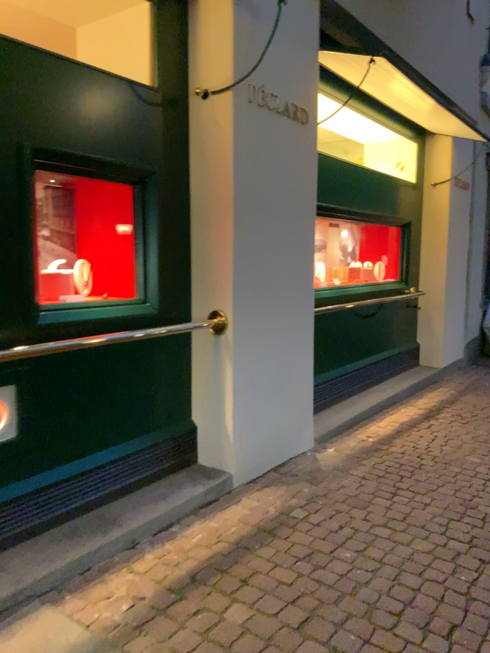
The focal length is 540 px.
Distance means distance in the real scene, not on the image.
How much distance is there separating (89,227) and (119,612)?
81.5 inches

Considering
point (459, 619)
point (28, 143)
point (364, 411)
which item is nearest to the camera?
point (459, 619)

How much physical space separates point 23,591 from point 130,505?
2.36 feet

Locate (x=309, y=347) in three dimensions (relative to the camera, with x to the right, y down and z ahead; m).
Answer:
(0.45, 0.19, 3.75)

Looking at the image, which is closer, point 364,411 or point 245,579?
point 245,579

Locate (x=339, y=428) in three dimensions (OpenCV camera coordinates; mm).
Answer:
(762, 872, 4336)

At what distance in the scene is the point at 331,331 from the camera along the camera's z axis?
190 inches

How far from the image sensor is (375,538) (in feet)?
8.74

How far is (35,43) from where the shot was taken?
3596mm

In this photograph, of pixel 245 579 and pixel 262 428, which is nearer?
pixel 245 579

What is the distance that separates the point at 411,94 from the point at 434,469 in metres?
2.97

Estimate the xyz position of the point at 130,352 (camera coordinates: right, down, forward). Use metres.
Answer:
(-0.61, 0.18, 2.91)

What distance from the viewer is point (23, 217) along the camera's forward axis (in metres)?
2.30

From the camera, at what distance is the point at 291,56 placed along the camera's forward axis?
3.39 meters

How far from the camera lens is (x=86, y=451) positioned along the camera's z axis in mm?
2705

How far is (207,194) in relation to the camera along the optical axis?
3.12 m

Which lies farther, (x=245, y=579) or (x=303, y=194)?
(x=303, y=194)

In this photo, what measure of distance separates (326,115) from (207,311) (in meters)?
2.40

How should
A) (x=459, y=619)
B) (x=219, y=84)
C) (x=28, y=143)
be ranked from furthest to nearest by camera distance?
(x=219, y=84)
(x=28, y=143)
(x=459, y=619)

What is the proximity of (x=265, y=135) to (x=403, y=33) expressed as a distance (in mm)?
2441

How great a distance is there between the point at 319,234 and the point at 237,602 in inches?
127

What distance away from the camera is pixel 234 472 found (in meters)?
3.24

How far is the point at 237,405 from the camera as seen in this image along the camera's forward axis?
127 inches
